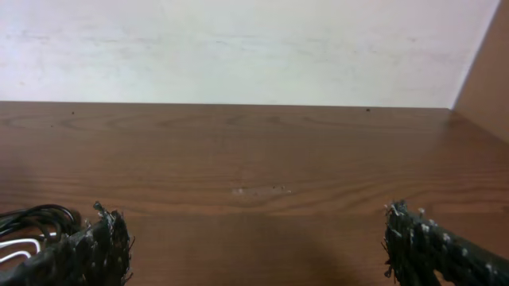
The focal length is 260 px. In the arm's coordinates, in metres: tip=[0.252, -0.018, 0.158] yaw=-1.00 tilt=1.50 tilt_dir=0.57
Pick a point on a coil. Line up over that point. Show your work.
Coil: pixel (36, 216)
Spot straight below the gripper: below the image
Offset right in the image ≈ -0.248 m
Offset up in the image ≈ 0.151 m
Image right, in the arm's axes = (cos(yaw), sin(yaw)) = (cos(-1.00), sin(-1.00)) = (0.540, -0.841)
Image up, in the arm's axes = (-sin(yaw), cos(yaw)) = (0.841, 0.540)
Move = offset right · image right + offset up · image up = -0.248 · (0.540, -0.841) + 0.151 · (0.841, 0.540) = (-0.007, 0.290) m
New position = tip + move = (0.252, -0.018) + (-0.007, 0.290) = (0.245, 0.272) m
Distance to move = √((-0.007)² + 0.290²) = 0.290 m
Already lined up (within 0.02 m)? 0.290 ≥ 0.02, so no
